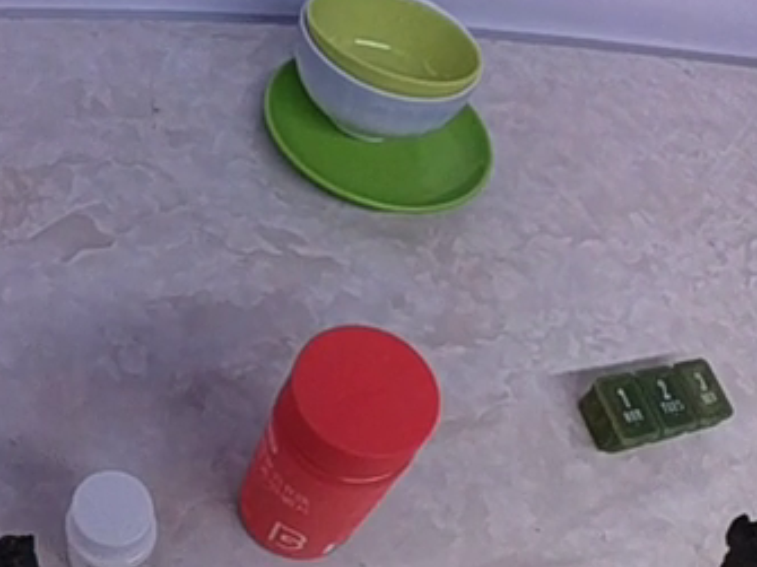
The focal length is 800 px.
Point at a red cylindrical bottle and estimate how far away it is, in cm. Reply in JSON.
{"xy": [355, 412], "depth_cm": 25.1}
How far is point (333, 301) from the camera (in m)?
0.415
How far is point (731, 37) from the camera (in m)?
0.821
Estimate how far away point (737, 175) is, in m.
0.640
